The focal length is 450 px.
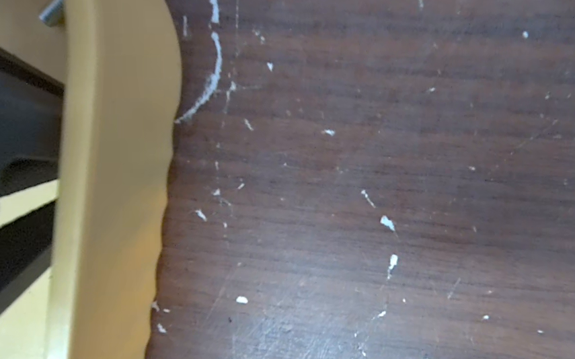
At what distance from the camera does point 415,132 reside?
15.1cm

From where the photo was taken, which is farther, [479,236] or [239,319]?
[239,319]

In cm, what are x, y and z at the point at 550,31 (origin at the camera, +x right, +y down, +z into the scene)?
(8.4, -4.4, 13.9)

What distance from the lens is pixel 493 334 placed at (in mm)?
149

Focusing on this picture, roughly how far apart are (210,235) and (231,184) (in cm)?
1.9

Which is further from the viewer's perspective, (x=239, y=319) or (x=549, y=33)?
(x=239, y=319)

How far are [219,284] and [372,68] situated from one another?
9.0 cm

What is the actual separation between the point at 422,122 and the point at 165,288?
10.9cm

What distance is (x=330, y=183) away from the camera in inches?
6.22

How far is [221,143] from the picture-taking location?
16.5cm

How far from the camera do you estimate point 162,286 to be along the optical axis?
0.573 feet

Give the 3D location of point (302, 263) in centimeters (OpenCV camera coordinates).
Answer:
(0.7, 2.9, 16.2)

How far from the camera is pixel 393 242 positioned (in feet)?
0.507

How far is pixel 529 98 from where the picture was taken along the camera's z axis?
0.142m

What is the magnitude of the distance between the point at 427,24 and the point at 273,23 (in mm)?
50

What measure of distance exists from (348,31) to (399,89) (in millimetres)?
24

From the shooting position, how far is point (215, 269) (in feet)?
0.556

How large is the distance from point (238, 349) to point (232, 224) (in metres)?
0.045

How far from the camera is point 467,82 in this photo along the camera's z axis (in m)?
0.146

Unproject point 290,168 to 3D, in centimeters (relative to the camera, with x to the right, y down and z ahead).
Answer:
(0.2, -0.3, 16.1)
